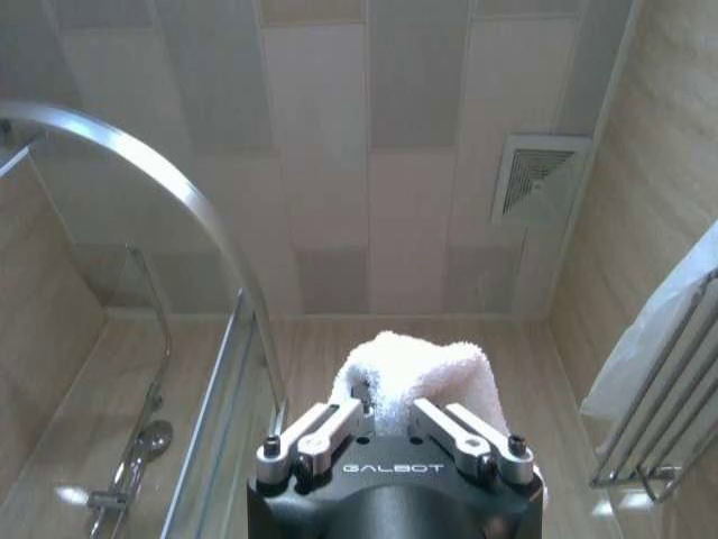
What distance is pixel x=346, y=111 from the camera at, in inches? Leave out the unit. 45.5
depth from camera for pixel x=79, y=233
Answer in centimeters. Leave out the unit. 138.9
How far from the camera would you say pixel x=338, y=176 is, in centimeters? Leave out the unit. 127.0
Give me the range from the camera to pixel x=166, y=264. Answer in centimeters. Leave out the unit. 146.1
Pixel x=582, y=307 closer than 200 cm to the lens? yes
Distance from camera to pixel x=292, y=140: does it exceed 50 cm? yes
